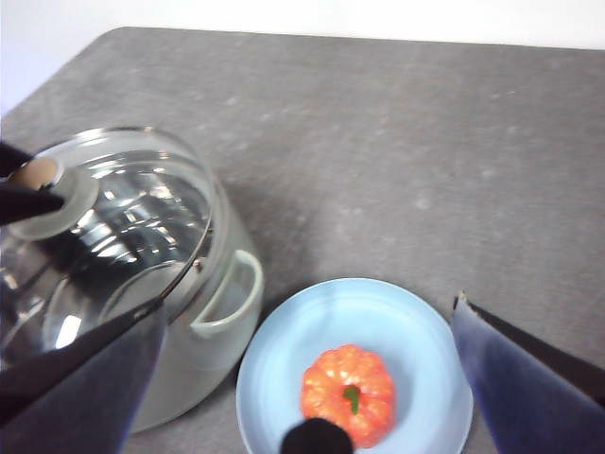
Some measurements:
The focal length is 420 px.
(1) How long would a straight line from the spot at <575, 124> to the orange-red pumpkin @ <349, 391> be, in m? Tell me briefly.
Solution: Somewhere around 0.442 m.
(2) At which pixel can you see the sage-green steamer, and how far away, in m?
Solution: <214, 311>, 0.327 m
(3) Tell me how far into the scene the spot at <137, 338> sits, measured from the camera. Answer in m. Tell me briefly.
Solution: Maybe 0.108 m.
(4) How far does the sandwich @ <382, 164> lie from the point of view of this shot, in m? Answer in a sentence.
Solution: I can't spot any sandwich.
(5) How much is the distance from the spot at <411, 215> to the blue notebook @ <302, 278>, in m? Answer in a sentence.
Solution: I can't see the blue notebook here.
